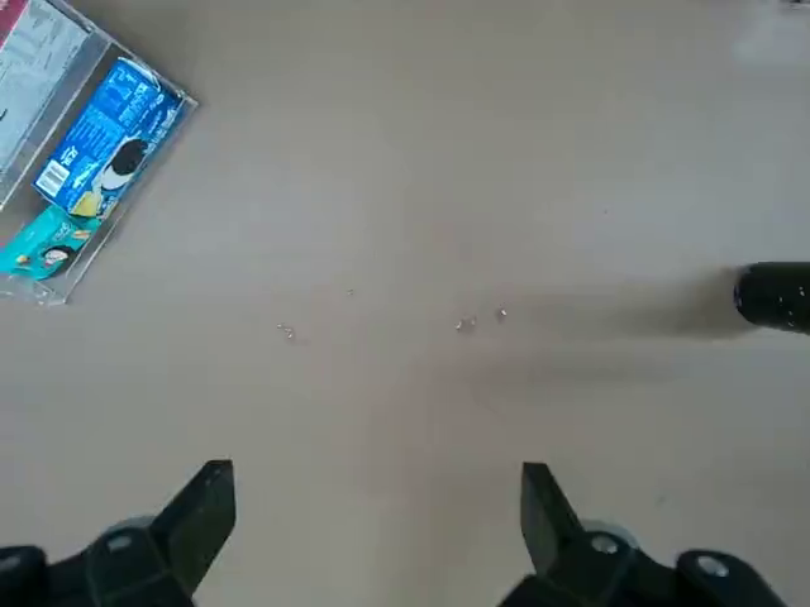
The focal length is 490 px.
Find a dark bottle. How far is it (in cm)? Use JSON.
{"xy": [772, 291], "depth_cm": 58.0}
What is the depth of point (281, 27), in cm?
59.9
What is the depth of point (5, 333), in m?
0.628
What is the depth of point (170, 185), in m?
0.614
